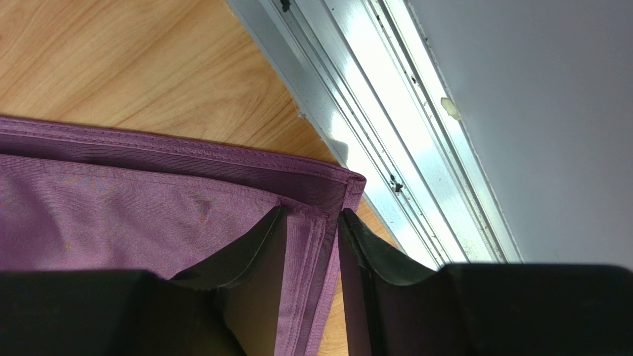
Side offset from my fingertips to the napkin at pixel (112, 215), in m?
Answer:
Left: 0.096 m.
